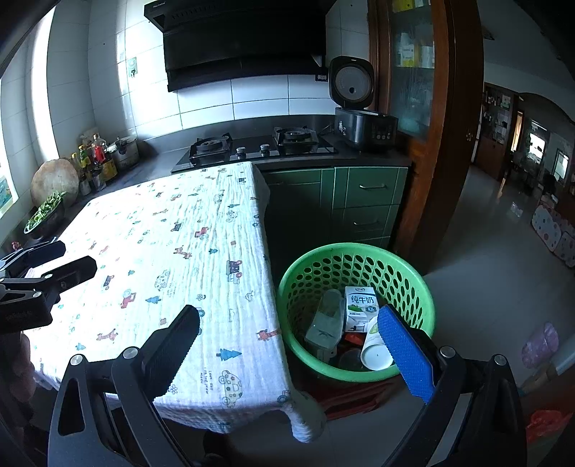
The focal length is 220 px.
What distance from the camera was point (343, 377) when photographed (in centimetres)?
23.5

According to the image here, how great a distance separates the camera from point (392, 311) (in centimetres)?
9.8

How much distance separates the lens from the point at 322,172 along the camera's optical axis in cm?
87.5

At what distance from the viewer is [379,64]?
2.924 ft

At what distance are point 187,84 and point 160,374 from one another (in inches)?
52.53

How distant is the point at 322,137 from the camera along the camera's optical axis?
3.667ft

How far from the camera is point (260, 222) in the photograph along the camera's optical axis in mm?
479

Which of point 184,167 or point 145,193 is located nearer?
point 145,193

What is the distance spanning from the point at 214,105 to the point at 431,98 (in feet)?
3.78

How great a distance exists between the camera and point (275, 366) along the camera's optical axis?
0.784 feet

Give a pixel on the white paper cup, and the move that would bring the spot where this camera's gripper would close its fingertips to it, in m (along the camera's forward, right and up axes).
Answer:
[373, 350], offset (0.157, 0.130, -0.123)

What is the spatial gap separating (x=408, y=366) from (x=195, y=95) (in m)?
1.41

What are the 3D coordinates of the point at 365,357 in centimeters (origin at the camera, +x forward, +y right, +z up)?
(29.3, 12.2, -17.4)

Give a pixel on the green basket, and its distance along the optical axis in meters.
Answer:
(413, 283), 0.358 meters

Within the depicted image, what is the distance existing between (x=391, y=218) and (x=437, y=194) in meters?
0.29

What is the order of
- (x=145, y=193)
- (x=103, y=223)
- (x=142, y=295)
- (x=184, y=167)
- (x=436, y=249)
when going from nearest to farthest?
(x=142, y=295)
(x=103, y=223)
(x=145, y=193)
(x=184, y=167)
(x=436, y=249)

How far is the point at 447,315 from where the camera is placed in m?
1.03

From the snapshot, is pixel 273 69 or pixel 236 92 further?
pixel 236 92

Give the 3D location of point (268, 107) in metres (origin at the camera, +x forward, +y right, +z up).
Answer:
(1.111, -0.101, 0.801)
